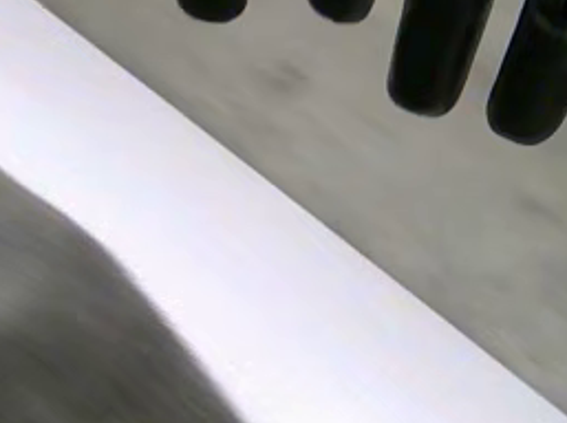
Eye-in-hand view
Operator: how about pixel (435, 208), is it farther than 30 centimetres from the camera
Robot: yes
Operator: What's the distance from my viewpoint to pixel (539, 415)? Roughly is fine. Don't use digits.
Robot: sixty-five centimetres
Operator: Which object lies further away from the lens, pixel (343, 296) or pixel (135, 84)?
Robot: pixel (135, 84)
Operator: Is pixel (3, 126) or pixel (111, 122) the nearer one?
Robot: pixel (3, 126)
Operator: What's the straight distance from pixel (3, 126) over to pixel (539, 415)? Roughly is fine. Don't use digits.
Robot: forty-three centimetres
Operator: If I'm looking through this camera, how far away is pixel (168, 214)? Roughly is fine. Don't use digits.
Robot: fifty-two centimetres
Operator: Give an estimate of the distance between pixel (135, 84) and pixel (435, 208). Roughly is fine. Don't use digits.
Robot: twenty-five centimetres
